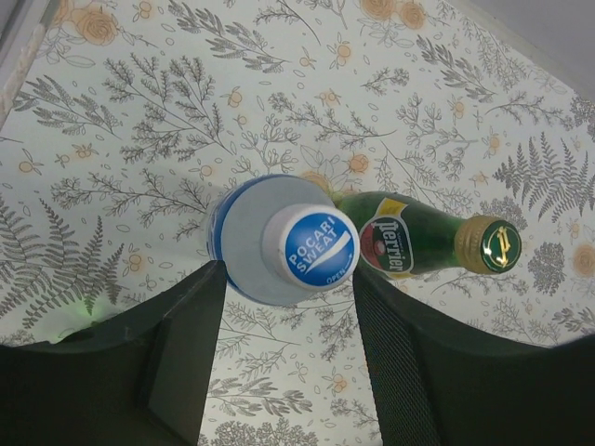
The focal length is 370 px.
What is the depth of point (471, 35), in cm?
38.5
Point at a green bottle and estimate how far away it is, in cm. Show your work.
Pixel: (410, 239)
Edge pixels: (415, 275), (431, 207)
Apparent size = sqrt((431 - 415)^2 + (275 - 207)^2) = 70 px
Real size: about 4.2 cm
Distance from the camera = focal length * real size / apparent size = 370 * 4.2 / 70 = 22.2 cm
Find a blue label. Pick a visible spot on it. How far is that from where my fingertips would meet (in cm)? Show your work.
Where the fingertips would meet: at (286, 270), depth: about 14.9 cm
Blue label: at (319, 243), depth: about 12.0 cm
Ahead = object depth - fingertip depth = 12.0 - 14.9 = -2.9 cm
Right of the fingertips: about 1.1 cm
Down from the fingertips: about -1.2 cm
Total distance = sqrt(ahead^2 + right^2 + down^2) = sqrt((-2.9)^2 + 1.1^2 + (-1.2)^2) = 3.3 cm
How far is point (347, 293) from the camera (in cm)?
35.0
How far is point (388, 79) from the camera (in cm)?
35.8
